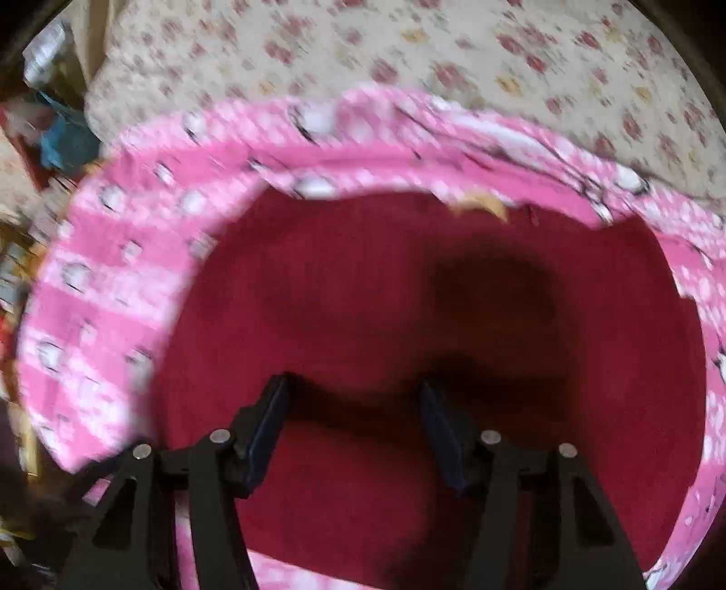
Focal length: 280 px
how far the spot at column 537, row 243 from the pink cloth at pixel column 113, row 272
Report lengths in m. Roughly is fine.
0.52m

is the spot at column 343, row 235 behind the pink cloth at pixel column 113, row 272 depth-wise
Answer yes or no.
No

How far off is the spot at column 541, row 172 from whoever took this picture, in m? Roughly is fine.
0.18m

Could you figure out which of the spot at column 146, row 228 and the spot at column 129, row 405 is farther away?
The spot at column 146, row 228

